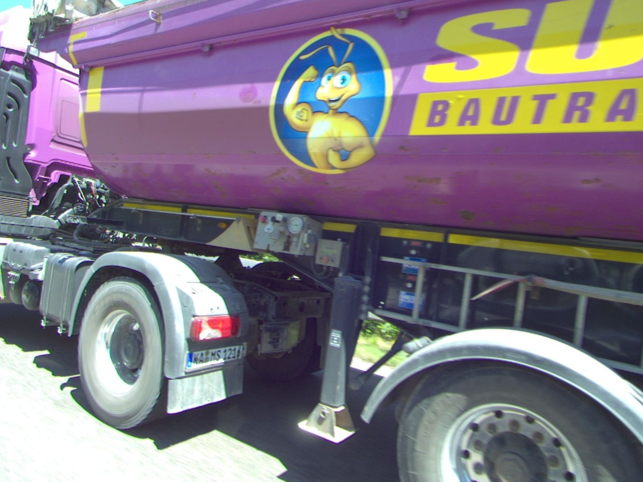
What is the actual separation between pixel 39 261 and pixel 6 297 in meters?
0.42

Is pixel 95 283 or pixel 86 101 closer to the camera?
pixel 95 283

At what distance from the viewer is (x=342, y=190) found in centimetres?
271

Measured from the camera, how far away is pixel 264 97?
2703mm

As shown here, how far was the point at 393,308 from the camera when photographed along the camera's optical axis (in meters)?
3.65

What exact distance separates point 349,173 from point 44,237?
359 centimetres

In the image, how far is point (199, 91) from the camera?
3007 millimetres

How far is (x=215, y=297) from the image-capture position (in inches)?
108

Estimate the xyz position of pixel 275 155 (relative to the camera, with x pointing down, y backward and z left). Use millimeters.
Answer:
(-517, -2748, 286)

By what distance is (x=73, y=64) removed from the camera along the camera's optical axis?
15.4 ft

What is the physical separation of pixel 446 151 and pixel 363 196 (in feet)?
2.15

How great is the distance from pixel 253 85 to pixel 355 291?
1.99m

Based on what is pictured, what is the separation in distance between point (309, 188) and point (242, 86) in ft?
2.46

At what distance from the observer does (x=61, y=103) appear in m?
4.50

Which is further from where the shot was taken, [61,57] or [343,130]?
[61,57]

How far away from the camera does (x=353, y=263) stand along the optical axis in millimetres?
2725

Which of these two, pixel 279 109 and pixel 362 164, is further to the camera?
pixel 279 109

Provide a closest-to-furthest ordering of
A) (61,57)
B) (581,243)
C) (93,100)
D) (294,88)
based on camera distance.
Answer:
(581,243) < (294,88) < (61,57) < (93,100)

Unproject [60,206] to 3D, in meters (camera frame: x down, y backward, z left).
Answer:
(-0.34, -4.64, 2.71)

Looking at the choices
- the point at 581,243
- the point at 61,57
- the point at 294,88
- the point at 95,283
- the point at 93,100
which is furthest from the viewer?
the point at 93,100

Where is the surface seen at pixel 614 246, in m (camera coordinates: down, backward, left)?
(0.03, -2.03, -1.40)

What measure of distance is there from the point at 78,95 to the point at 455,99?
13.9ft

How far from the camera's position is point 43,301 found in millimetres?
4276
